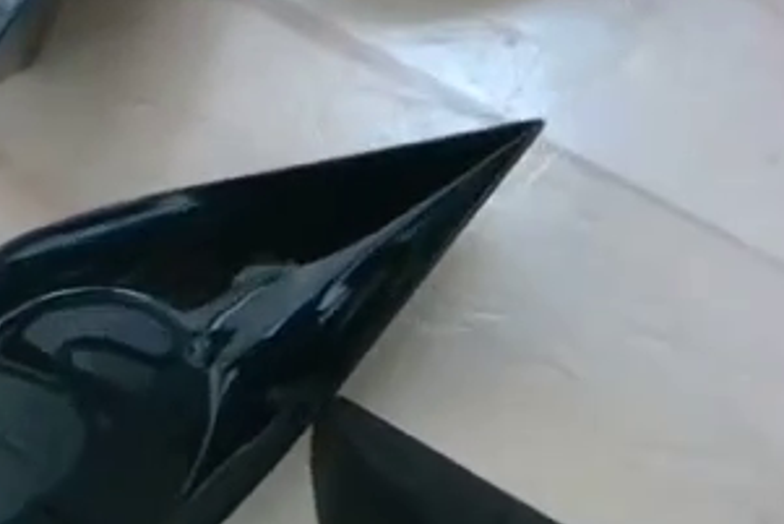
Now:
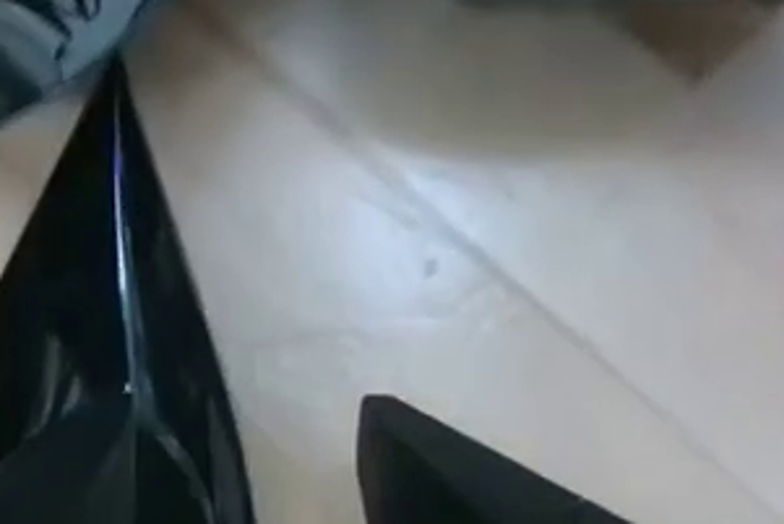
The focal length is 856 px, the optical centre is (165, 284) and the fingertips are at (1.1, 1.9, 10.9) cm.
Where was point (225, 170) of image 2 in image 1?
[199, 99]
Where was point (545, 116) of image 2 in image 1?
out of view
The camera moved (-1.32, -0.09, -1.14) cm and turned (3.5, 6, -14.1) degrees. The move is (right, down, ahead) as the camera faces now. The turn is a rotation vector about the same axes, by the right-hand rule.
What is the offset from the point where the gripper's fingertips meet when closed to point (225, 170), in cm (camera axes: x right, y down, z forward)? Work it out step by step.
In image 1: (199, 99)
Lens distortion: small
With the camera's turn undone = (199, 99) rotated by (-3.5, -6, 14.1) degrees = (147, 156)
Shift in x = 147 − 225 = -78 px
Pixels from centre = 147 − 165 = -18 px
Depth = (focal length × move right − pixels from centre × move ahead) ÷ shift = (856 × (-1.32) − (-18) × (-1.14)) ÷ (-78) = (-1129.92 − 20.52) ÷ (-78) = -1150.44 ÷ (-78) = 14.7 cm
Right of the camera = (x − centre x) × depth ÷ focal length = (225 − 165) × 14.7 ÷ 856 = 1.0 cm
Down from the camera = (y − centre y) × depth ÷ focal length = (170 − 284) × 14.7 ÷ 856 = -2.0 cm
From the fingertips = (right, down, depth) − fingertips = (1.0, -2.0, 14.7) − (1.1, 1.9, 10.9) = (-0.1, -3.9, 3.8) cm
Would closing now pinch that exact spot? no
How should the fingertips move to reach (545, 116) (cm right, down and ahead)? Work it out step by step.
In image 1: out of view, so can't triangulate
Estimated depth ≈ 13.9 cm
Right of the camera = (x − centre x) × depth ÷ focal length = (545 − 165) × 13.9 ÷ 856 = 6.2 cm
Down from the camera = (y − centre y) × depth ÷ focal length = (116 − 284) × 13.9 ÷ 856 = -2.7 cm
From the fingertips = (right, down, depth) − fingertips = (6.2, -2.7, 13.9) − (1.1, 1.9, 10.9) = (5.1, -4.6, 3.0) cm
Would closing now pinch that exact spot? no
